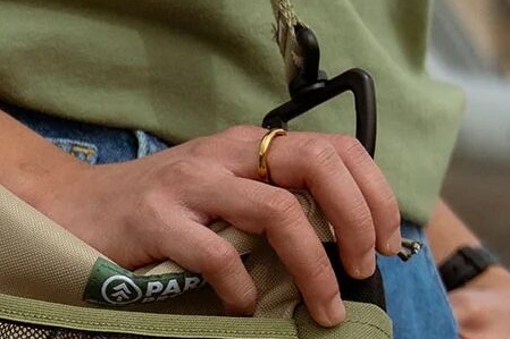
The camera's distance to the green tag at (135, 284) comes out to 982 mm.
